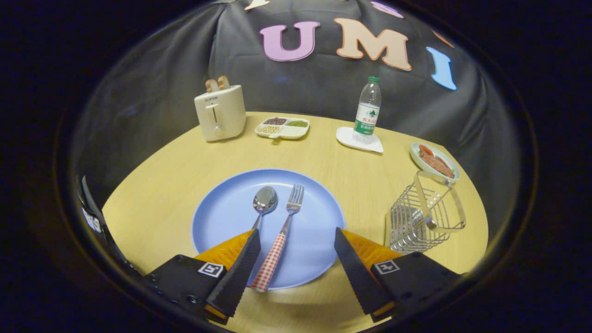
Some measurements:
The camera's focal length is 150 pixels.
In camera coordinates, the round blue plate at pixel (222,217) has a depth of 21 cm.
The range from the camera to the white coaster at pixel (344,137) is 44 cm.
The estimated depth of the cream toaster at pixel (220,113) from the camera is 35 cm.
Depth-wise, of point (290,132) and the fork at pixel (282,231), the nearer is the fork at pixel (282,231).
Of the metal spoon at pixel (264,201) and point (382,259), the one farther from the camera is the metal spoon at pixel (264,201).
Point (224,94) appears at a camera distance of 32 cm.
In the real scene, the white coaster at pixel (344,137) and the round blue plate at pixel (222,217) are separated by 41 cm, point to point.
